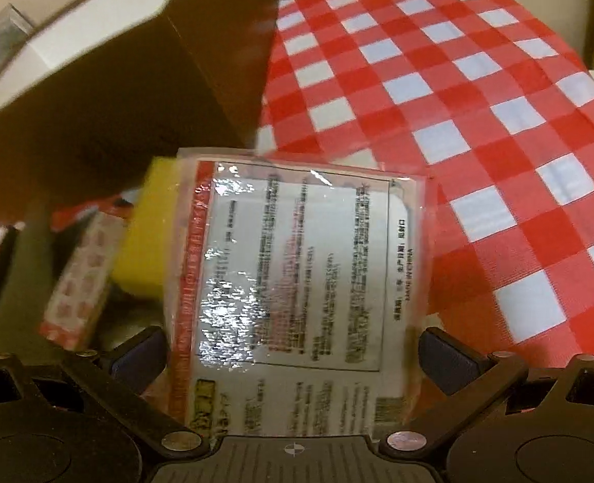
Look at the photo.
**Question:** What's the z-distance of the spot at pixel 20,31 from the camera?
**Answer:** 17.4 inches

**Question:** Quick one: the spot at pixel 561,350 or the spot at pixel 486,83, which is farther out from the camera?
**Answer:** the spot at pixel 486,83

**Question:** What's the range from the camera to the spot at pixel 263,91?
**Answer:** 11.4 inches

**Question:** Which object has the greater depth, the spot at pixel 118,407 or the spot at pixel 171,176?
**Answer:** the spot at pixel 171,176

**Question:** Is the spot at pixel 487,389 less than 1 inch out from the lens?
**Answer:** no

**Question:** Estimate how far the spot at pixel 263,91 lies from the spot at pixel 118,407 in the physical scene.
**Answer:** 10.7 inches

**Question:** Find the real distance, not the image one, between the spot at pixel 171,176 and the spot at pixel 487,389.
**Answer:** 6.6 inches

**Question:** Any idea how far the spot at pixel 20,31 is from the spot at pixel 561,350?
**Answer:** 30.0 inches

